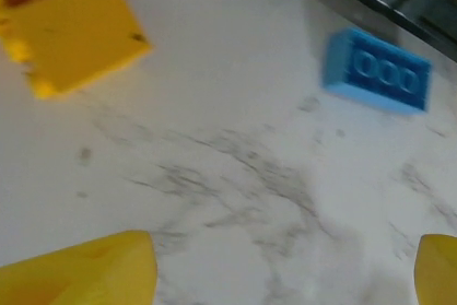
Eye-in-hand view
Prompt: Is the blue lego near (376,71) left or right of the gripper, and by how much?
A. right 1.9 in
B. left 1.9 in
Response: A. right 1.9 in

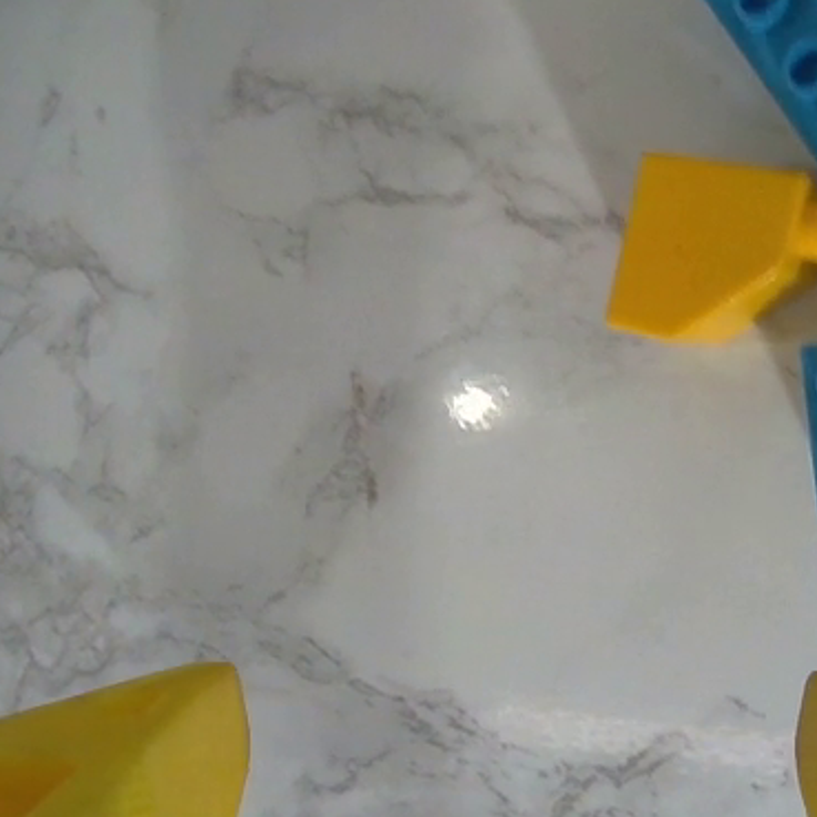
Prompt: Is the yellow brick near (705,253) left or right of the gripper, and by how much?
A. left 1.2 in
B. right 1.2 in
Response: B. right 1.2 in

